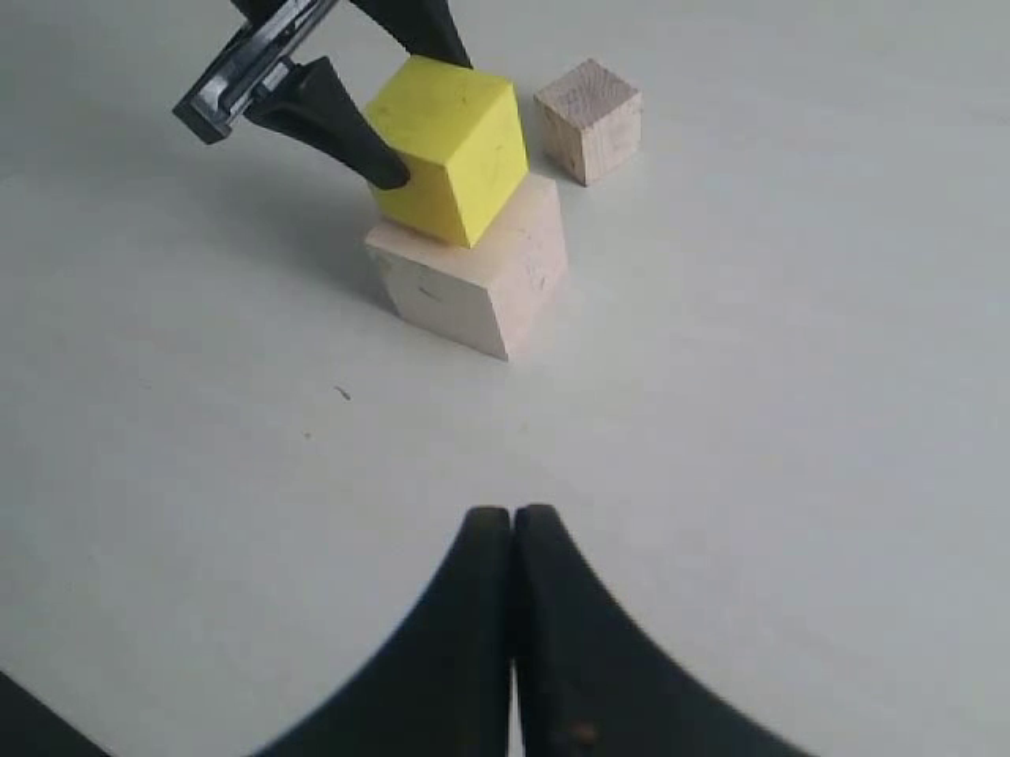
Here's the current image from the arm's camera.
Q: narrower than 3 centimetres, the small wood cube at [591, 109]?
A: No.
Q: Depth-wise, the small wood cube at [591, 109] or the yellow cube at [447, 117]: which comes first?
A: yellow cube
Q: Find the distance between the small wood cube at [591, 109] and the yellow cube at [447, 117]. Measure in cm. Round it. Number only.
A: 16
